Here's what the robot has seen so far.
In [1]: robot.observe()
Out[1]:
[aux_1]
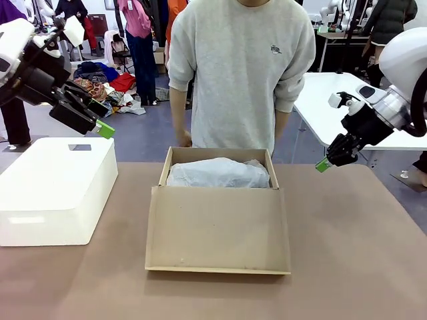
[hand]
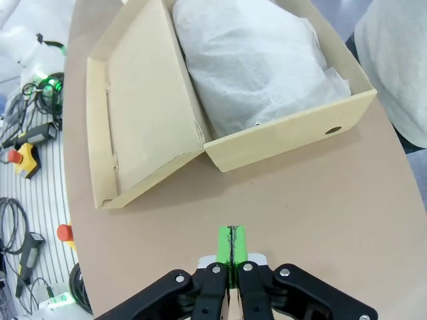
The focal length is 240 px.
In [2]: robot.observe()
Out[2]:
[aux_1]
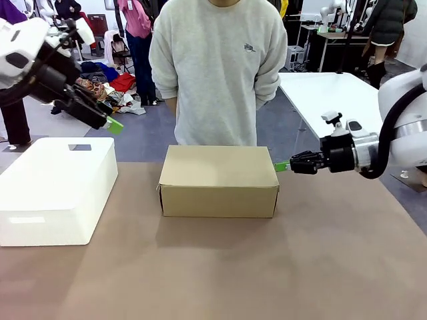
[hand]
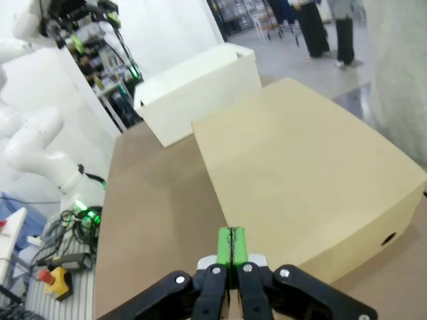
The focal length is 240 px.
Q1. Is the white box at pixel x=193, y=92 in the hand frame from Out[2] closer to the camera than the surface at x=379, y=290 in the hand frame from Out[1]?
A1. No

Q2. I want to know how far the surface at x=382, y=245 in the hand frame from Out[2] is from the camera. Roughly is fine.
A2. ~0.22 meters

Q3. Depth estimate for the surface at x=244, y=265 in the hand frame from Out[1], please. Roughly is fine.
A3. ~0.10 meters

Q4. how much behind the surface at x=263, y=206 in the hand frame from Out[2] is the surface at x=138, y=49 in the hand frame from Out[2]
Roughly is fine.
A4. ~1.38 meters

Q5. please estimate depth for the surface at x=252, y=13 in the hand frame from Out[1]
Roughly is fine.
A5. ~0.26 meters

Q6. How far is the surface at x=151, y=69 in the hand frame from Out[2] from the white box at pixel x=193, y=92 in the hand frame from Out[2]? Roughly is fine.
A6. ~1.32 meters

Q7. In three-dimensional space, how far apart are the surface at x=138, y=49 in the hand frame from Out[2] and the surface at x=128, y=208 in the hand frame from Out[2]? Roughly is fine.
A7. ~1.49 meters

